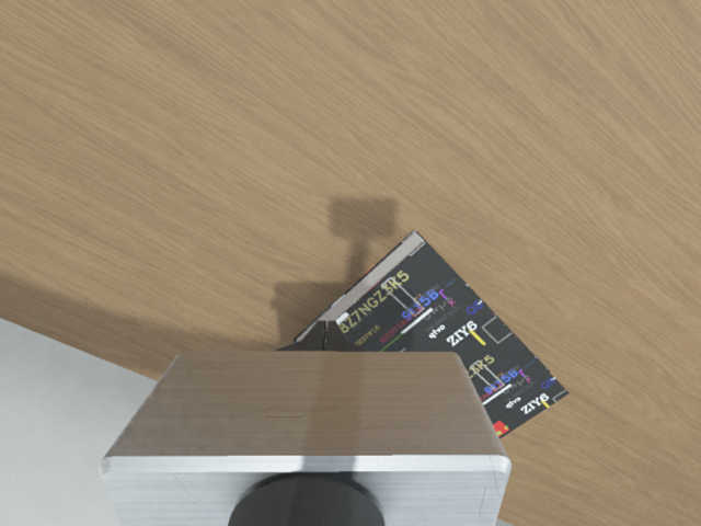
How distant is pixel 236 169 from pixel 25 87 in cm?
15.0

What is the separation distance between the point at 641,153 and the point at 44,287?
52.5cm

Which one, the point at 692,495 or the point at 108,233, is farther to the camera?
the point at 692,495

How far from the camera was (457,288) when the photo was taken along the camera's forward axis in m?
0.282

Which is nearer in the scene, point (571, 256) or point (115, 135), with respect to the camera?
point (115, 135)

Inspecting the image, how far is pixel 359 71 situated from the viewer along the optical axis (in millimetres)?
244

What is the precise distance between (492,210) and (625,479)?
44.6 cm

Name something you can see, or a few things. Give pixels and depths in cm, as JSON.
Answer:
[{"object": "book", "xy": [444, 320], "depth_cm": 29.4}]

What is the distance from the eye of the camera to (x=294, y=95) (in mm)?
248

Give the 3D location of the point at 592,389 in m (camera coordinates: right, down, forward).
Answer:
(0.275, 0.144, 0.382)

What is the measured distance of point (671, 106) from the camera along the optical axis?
26.6 centimetres

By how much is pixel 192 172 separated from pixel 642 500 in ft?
2.304

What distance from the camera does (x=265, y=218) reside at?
283 millimetres

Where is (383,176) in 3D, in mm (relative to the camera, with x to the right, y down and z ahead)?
(27, -71, 275)

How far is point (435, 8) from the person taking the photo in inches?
9.12

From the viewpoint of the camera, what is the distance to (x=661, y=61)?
0.830 ft

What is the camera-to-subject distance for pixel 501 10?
0.769 feet
